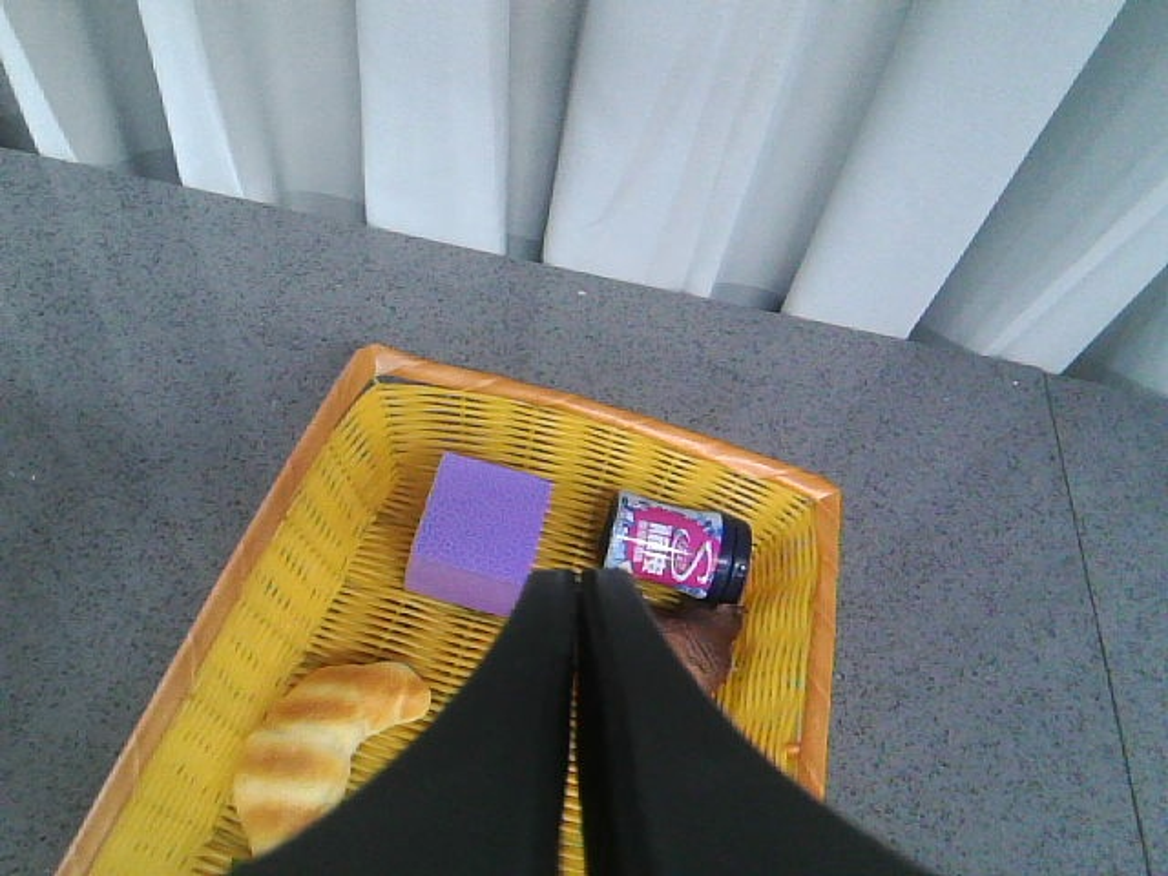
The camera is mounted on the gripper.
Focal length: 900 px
How wide is the croissant at (298,758), so I know how far to open the claw (m)?
Answer: 0.05 m.
From this photo, how wide is the purple block?
A. 0.03 m B. 0.28 m C. 0.13 m D. 0.06 m
Answer: D
Is the breadth of the jar smaller than 0.08 m?
A. No B. Yes
Answer: B
How long is the jar in reality?
A. 0.08 m B. 0.05 m
Answer: A
